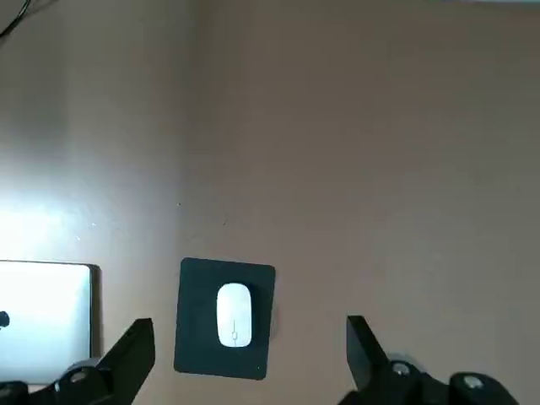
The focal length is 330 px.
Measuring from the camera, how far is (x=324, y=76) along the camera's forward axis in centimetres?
53.8

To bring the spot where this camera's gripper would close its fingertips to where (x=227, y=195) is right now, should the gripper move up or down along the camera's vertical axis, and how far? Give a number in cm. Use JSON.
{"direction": "up", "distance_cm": 6.9}

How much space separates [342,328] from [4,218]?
2.023 ft

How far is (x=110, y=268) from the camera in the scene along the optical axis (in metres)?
0.566

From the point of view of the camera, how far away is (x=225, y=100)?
543 mm

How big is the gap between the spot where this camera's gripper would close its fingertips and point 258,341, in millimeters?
454

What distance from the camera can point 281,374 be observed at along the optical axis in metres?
0.574

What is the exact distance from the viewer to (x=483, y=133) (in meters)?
0.539

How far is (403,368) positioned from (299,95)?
1.644 feet

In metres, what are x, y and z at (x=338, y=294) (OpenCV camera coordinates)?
(0.117, 0.155, 0.562)

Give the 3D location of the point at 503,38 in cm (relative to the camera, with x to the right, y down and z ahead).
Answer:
(37.8, -27.0, 52.9)

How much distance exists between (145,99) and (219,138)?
0.463 ft

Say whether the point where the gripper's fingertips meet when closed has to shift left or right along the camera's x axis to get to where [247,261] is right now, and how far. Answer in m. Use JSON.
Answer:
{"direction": "left", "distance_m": 0.032}

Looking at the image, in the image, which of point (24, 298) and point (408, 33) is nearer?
point (408, 33)

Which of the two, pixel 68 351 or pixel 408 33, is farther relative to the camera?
pixel 68 351

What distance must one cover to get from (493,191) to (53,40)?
2.555 ft

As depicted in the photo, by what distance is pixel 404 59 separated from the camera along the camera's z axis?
534 mm

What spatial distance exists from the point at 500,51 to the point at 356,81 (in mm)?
239

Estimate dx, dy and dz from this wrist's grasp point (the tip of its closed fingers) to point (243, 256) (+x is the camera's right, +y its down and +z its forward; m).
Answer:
(-0.039, 0.035, 0.405)

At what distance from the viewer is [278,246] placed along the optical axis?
1.833 feet

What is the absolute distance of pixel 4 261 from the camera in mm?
565

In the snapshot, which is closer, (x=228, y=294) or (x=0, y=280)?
(x=228, y=294)

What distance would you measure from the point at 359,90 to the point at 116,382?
0.534 metres

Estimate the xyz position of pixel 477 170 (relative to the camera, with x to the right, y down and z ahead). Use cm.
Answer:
(34.5, -5.6, 54.4)

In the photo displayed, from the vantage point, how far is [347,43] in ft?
1.751
